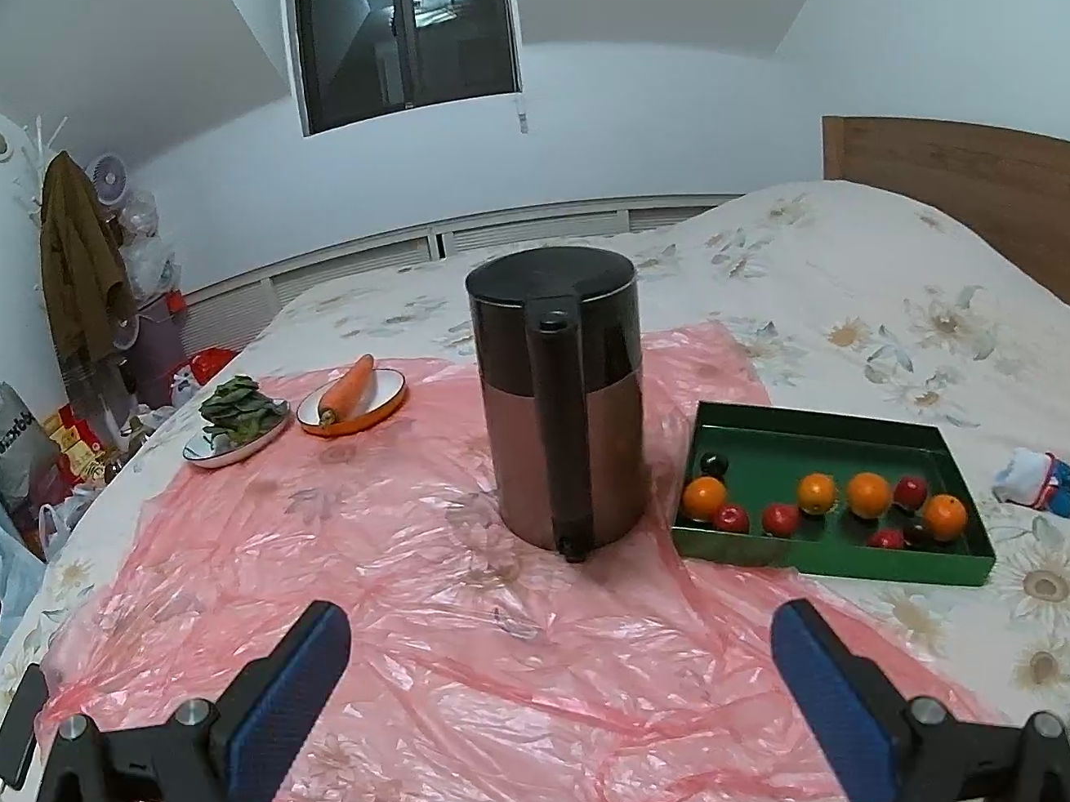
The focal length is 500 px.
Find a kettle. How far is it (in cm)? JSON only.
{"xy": [558, 342], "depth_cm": 27.4}
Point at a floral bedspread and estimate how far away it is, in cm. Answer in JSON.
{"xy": [862, 301], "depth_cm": 73.0}
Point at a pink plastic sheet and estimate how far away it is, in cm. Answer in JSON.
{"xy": [522, 707], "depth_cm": 28.2}
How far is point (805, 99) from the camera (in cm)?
152.2
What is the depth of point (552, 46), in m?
1.52
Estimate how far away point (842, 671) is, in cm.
7.5
